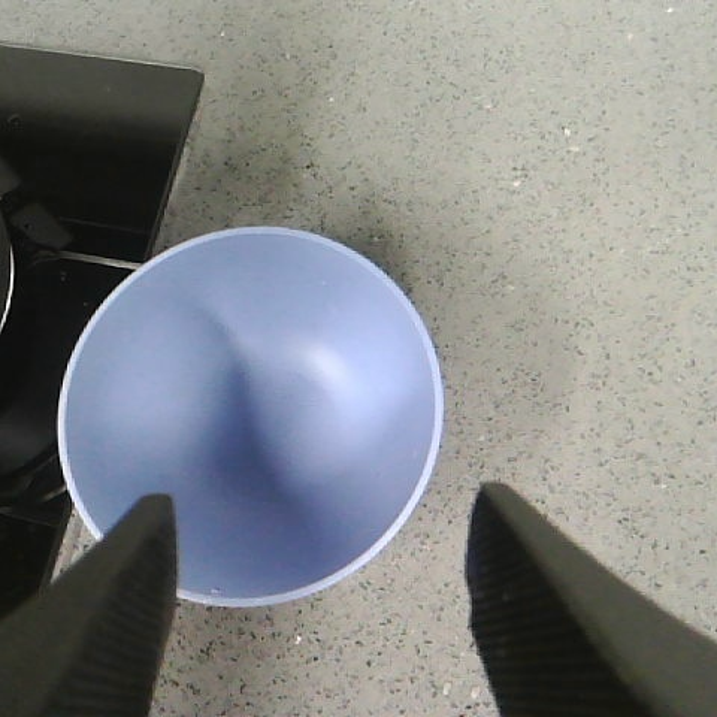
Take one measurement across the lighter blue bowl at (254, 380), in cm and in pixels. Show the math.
Actual span: about 14.8 cm
Opposite edges: (102, 304), (404, 521)
Span in pixels = sqrt((404 - 102)^2 + (521 - 304)^2) = 372 px
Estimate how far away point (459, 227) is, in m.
0.377
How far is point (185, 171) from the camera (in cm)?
40.2
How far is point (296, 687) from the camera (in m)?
0.314
